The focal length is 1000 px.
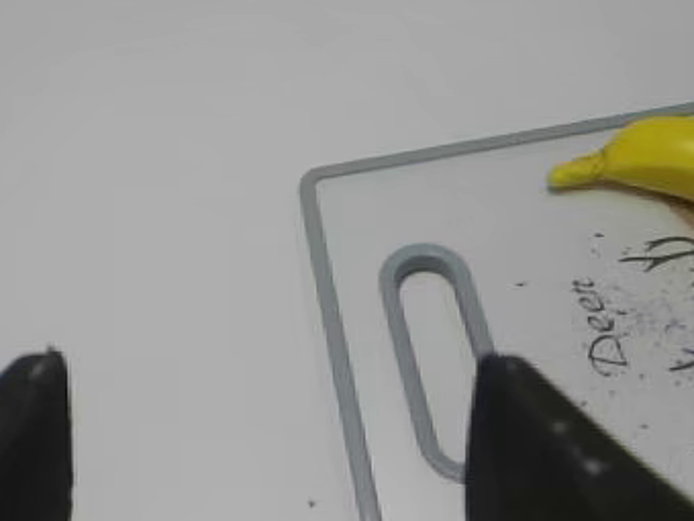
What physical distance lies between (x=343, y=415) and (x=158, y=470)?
0.259ft

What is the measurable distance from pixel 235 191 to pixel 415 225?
3.68 inches

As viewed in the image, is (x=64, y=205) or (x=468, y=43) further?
(x=468, y=43)

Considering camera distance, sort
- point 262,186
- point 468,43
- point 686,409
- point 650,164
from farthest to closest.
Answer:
1. point 468,43
2. point 262,186
3. point 650,164
4. point 686,409

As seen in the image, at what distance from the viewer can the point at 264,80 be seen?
0.55 m

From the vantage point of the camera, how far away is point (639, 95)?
52.3cm

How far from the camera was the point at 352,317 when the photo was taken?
447mm

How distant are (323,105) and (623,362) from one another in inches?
8.07

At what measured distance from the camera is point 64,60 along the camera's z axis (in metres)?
0.57

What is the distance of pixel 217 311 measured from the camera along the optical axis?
45.8 cm

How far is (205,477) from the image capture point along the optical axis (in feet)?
1.35

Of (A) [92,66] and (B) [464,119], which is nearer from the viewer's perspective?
(B) [464,119]

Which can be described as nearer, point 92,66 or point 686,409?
point 686,409

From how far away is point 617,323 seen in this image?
1.428 ft

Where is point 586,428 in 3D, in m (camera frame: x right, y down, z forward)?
(0.023, 0.016, 0.104)

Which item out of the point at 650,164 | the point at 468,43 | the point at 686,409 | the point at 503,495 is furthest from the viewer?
the point at 468,43

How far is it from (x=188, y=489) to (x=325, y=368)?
76 mm

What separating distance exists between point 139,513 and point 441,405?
0.13 meters

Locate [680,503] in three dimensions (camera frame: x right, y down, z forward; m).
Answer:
(0.028, 0.020, 0.092)

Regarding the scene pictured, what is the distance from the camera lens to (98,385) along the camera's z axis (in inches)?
17.28

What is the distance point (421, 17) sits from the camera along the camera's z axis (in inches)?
22.49

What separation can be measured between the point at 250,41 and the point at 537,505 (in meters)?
0.50

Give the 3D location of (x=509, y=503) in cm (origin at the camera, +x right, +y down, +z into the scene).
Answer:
(1.6, 2.4, 10.8)
